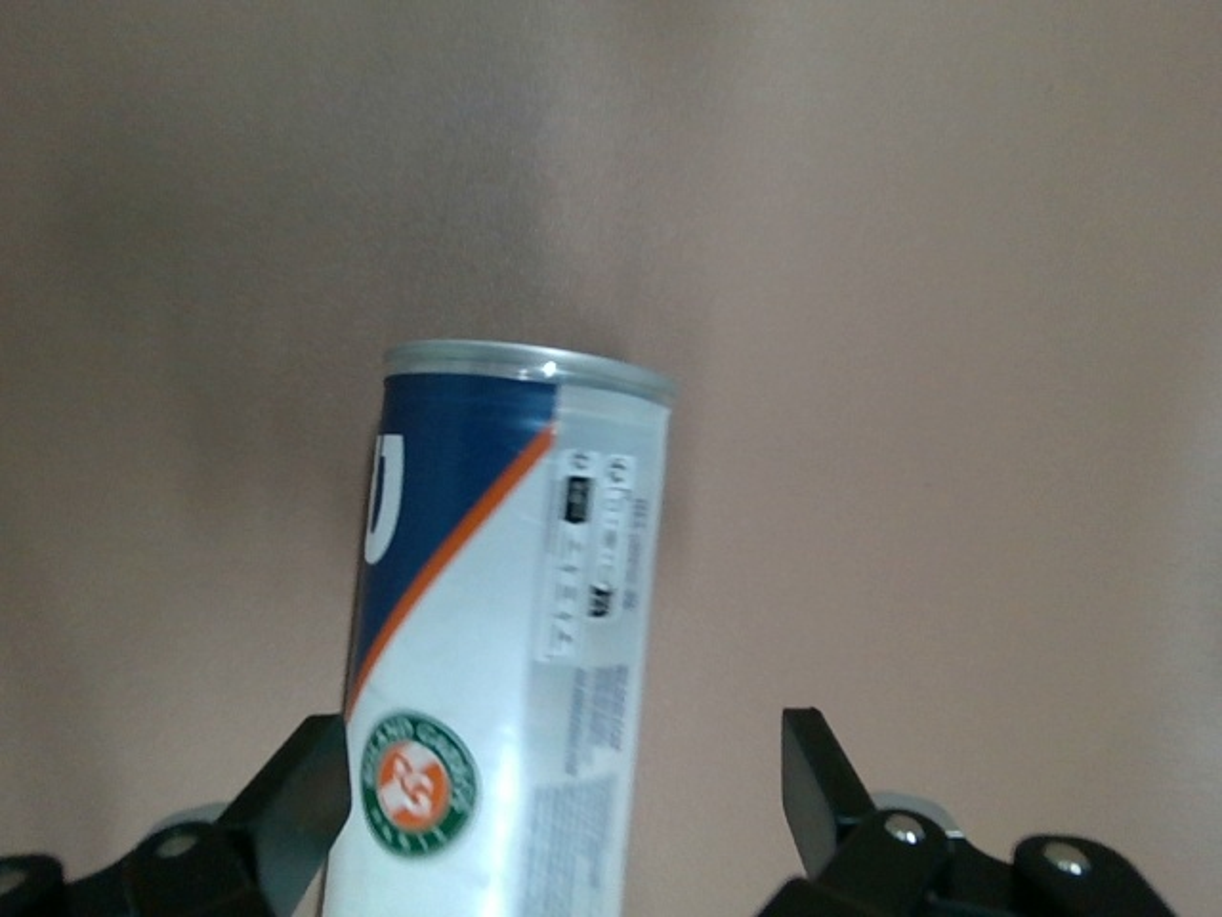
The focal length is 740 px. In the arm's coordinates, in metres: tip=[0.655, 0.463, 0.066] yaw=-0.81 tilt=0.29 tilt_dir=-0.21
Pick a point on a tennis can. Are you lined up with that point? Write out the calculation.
Tennis can: at (506, 648)
Spot straight below the gripper: (566, 730)
Error right in the picture: about -0.013 m
Error up in the picture: about 0.019 m
Picture right, in the arm's axes = (cos(yaw), sin(yaw)) = (cos(-0.81), sin(-0.81)) = (0.689, -0.724)
Picture up, in the arm's axes = (-sin(yaw), cos(yaw)) = (0.724, 0.689)
Move = error right * picture right + error up * picture up = -0.013 * (0.689, -0.724) + 0.019 * (0.724, 0.689) = (0.005, 0.023) m
New position = tip + move = (0.655, 0.463) + (0.005, 0.023) = (0.660, 0.486) m
Length of the move = sqrt(0.005^2 + 0.023^2) = 0.024 m
Lined up (within 0.02 m)? 0.024 >= 0.02, so no
